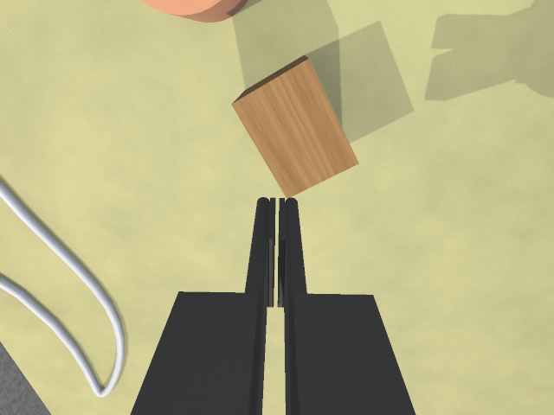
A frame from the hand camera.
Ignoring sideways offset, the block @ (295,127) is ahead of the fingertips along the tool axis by 63 mm.
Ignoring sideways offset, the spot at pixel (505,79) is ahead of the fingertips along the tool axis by 116 mm.
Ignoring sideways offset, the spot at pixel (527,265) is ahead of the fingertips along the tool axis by 111 mm.
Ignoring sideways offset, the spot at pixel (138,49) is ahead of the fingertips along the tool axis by 121 mm.
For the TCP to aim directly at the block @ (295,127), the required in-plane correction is 8 mm to the right and 16 mm up.
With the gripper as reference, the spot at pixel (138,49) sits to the left.
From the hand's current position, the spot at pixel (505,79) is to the right.
